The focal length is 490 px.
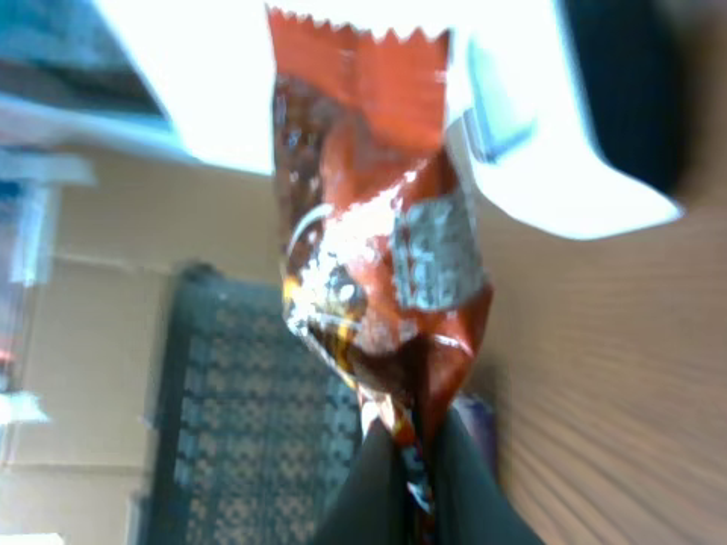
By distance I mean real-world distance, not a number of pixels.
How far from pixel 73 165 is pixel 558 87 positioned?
3.531 ft

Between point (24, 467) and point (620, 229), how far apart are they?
3.890ft

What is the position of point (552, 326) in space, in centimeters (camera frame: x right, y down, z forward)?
(11.7, 3.3, 29.4)

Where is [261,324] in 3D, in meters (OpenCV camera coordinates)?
(-0.122, 0.063, 0.606)

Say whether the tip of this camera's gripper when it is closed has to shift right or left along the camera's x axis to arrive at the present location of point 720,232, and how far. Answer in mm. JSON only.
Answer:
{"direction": "right", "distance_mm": 135}

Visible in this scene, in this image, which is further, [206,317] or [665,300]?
[206,317]

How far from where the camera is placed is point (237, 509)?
59.3 centimetres

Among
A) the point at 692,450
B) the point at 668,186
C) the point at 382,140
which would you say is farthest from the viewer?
the point at 668,186

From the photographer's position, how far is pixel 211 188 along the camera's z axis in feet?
3.427

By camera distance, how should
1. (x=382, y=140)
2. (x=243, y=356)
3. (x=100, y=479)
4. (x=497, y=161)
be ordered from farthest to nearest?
(x=100, y=479) → (x=243, y=356) → (x=497, y=161) → (x=382, y=140)

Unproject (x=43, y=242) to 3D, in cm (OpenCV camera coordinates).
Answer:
(-63.0, -5.8, 102.2)

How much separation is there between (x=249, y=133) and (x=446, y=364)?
0.777m

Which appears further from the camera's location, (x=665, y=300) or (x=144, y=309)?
(x=144, y=309)

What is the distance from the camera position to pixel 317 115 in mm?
88

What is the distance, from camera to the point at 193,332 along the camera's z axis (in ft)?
1.907

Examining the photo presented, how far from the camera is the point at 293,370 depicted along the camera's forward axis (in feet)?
1.978

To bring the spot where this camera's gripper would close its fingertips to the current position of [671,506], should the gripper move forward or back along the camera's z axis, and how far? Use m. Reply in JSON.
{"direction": "forward", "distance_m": 0.095}

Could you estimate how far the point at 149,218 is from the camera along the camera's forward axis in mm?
1038

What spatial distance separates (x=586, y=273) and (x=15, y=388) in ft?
3.678

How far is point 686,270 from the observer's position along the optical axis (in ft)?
0.652

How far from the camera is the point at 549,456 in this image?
0.279 metres

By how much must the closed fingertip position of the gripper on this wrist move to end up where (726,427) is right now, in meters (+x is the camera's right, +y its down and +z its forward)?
(0.127, 0.024, 0.077)

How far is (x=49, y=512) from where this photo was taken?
3.361ft

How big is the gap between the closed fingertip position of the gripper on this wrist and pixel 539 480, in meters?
0.232

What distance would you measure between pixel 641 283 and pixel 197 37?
48.1 centimetres

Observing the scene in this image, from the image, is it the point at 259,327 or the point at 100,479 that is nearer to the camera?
the point at 259,327

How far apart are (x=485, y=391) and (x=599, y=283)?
5.82 inches
